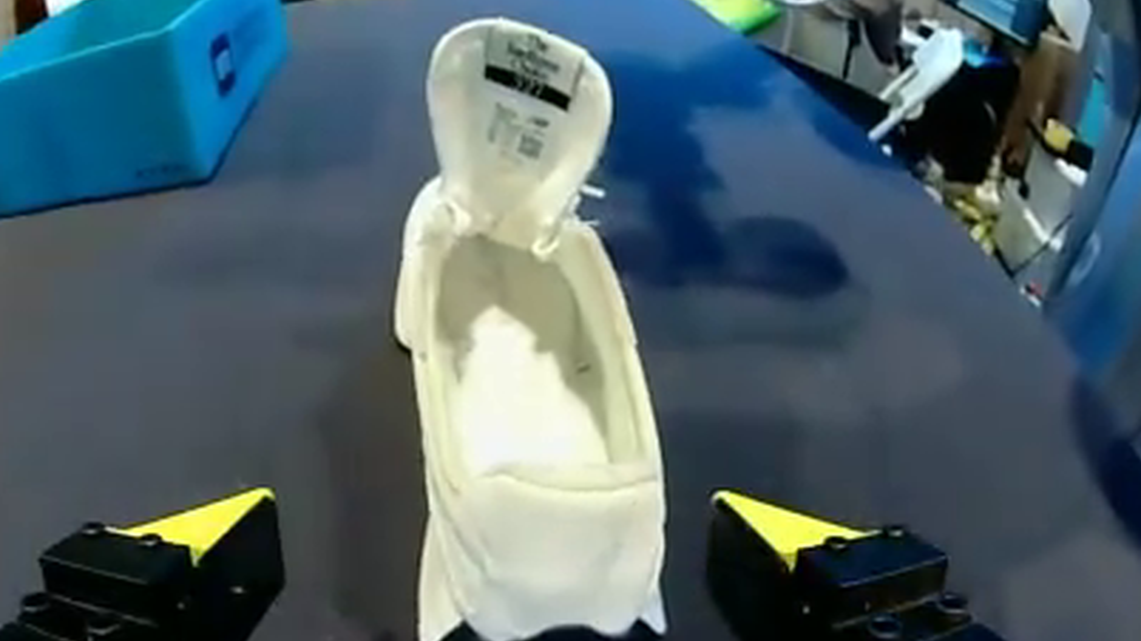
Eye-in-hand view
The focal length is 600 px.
- The white padded tongue stays put while the white sneaker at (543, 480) is moved to it. Is that move closer to the camera or farther from the camera?
- Farther.
- From this view, does the white padded tongue appear narrower than 16 centimeters?
- Yes.
- As seen in the frame, should the white sneaker be carried up or down to reach the white padded tongue?
- Up.
